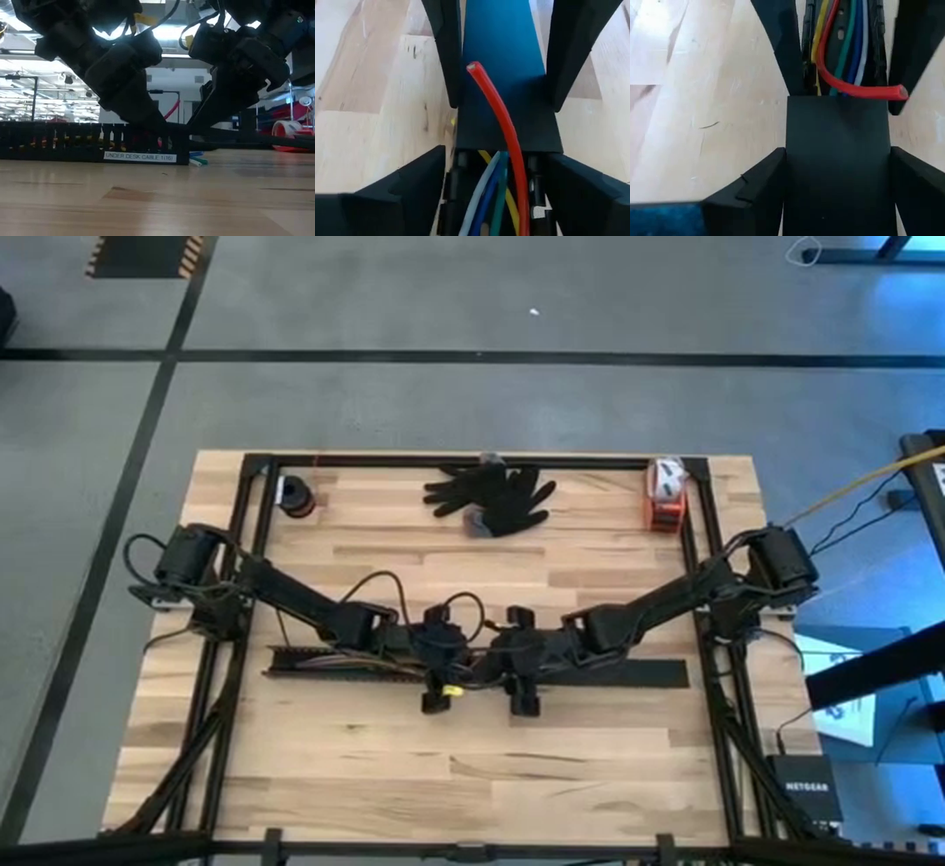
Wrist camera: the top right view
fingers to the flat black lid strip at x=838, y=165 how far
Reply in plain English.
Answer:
Straight-line range from the fingertips to the flat black lid strip at x=838, y=165: 15mm.
